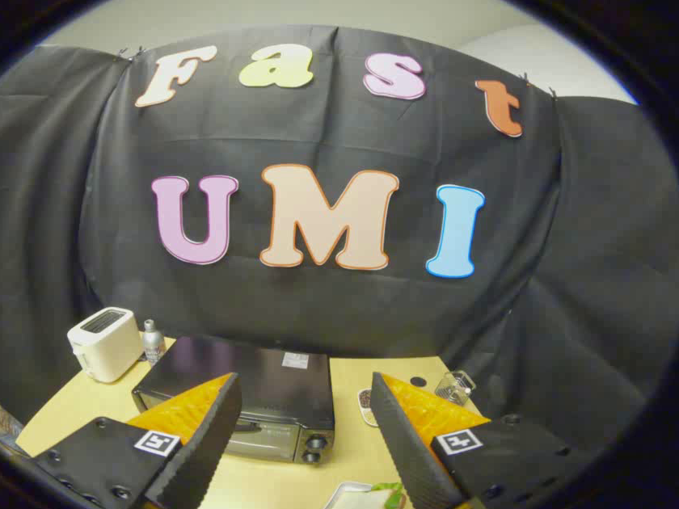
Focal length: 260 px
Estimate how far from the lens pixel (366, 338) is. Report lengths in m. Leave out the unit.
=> 0.766
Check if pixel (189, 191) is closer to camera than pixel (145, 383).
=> No
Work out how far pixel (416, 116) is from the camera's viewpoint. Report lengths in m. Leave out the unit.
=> 0.629
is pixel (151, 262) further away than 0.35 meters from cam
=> Yes
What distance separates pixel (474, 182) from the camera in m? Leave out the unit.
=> 0.682
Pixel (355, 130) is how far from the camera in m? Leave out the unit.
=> 0.631
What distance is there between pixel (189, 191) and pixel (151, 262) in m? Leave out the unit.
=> 0.299
